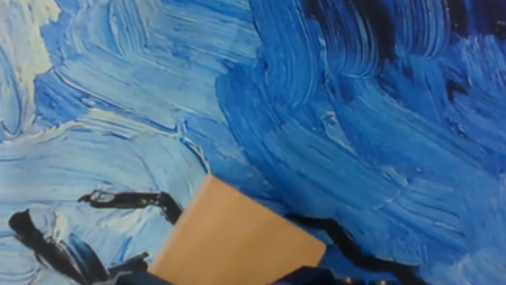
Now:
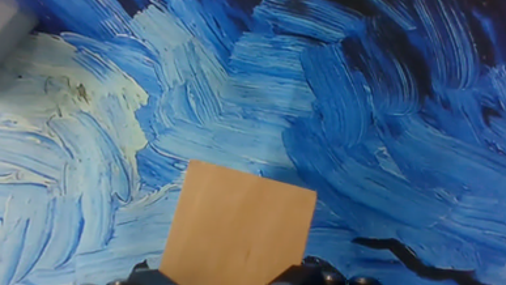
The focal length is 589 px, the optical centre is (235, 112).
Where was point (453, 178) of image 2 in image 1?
[405, 156]
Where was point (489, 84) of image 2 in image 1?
[458, 55]
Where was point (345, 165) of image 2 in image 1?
[286, 127]
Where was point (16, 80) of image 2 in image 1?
out of view
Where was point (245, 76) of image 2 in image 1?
[181, 6]
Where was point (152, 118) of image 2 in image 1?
[61, 38]
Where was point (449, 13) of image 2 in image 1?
out of view
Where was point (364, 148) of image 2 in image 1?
[310, 110]
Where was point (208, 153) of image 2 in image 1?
[125, 90]
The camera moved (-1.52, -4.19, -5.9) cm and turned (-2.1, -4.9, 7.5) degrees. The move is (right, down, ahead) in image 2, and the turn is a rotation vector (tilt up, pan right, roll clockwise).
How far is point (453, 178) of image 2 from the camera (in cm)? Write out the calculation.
In image 1: (405, 156)
Lens distortion: small
Without the rotation = (405, 156) rotated by (2.1, 4.9, -7.5) degrees = (464, 109)
Shift in y = 109 - 178 = -69 px
Pixels from centre = 109 - 112 = -3 px
Depth = (focal length * move down - pixels from centre * move ahead) / shift = (589 * (-4.19) - (-3) * (-5.9)) / (-69) = (-2467.91 - 17.7) / (-69) = -2485.61 / (-69) = 36.0 cm
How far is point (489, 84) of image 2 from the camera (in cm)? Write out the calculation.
In image 1: (458, 55)
Lens distortion: small
Without the rotation = (458, 55) rotated by (2.1, 4.9, -7.5) degrees = (508, -3)
Shift in y = -3 - 84 = -87 px
Pixels from centre = -3 - 112 = -115 px
Depth = (focal length * move down - pixels from centre * move ahead) / shift = (589 * (-4.19) - (-115) * (-5.9)) / (-87) = (-2467.91 - 678.5) / (-87) = -3146.41 / (-87) = 36.2 cm
